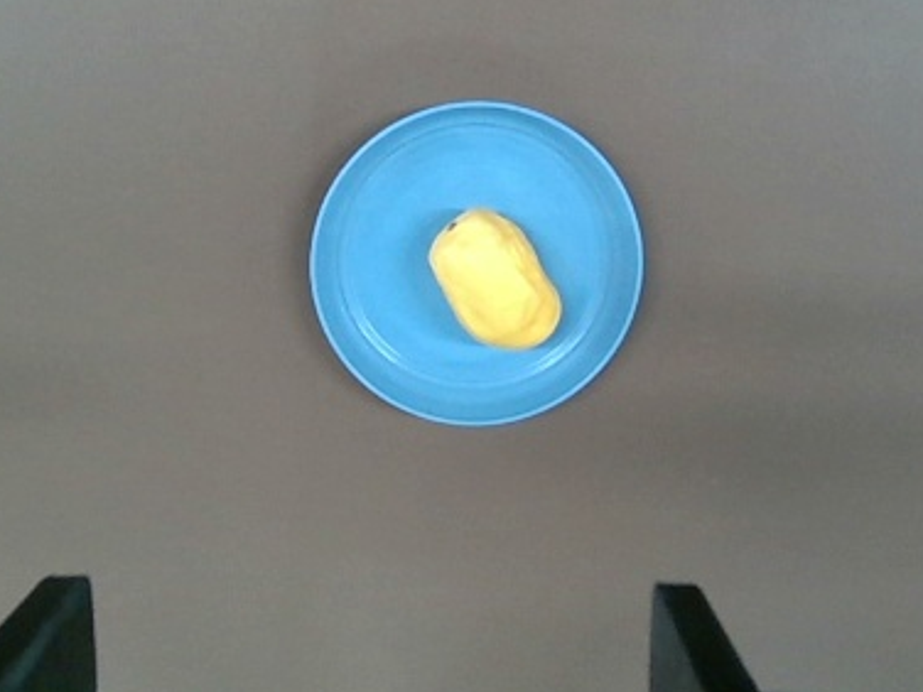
Input: Is the gripper going to be short of the plate at (391,278) even after moving 600mm in the direction it points? True or false?
Output: false
Input: Is the robot's tool lined up with the plate at (391,278), allowing 30mm of error? True or false?
Output: true
